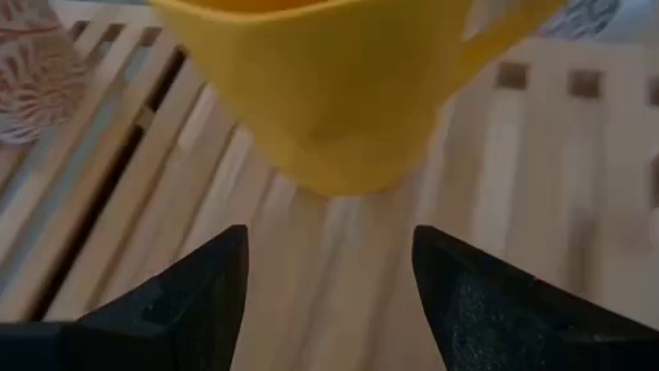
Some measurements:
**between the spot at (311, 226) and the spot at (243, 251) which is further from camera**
spot at (311, 226)

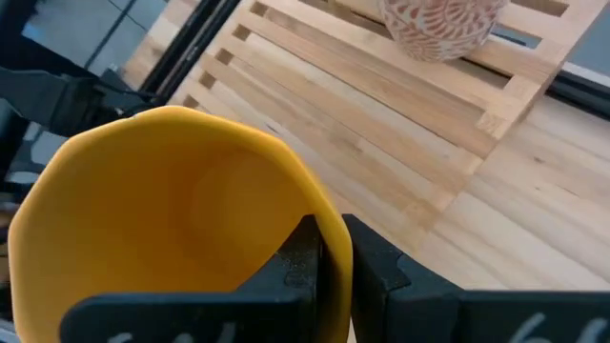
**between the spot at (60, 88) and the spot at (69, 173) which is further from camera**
spot at (60, 88)

